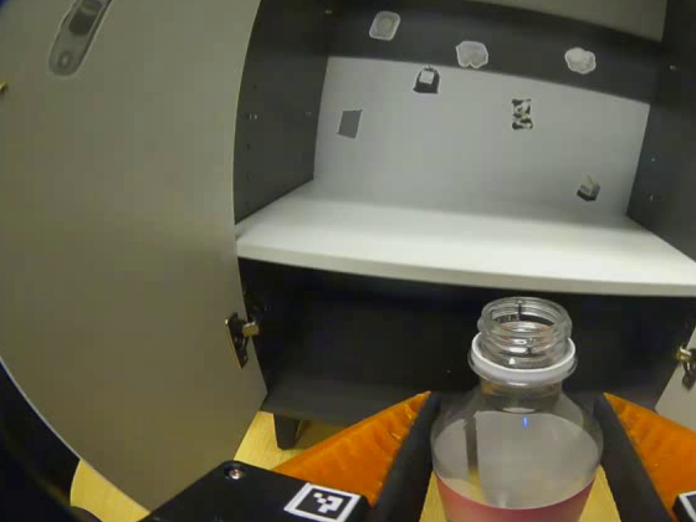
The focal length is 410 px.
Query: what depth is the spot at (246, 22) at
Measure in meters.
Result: 0.251 m.
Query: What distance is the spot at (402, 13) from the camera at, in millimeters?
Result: 446 mm.
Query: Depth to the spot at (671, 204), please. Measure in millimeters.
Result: 338 mm.
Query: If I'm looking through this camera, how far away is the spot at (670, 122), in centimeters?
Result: 34.2 cm.
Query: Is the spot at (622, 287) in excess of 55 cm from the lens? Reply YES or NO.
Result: NO.
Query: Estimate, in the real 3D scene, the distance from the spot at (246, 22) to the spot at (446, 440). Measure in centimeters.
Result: 31.8 cm.
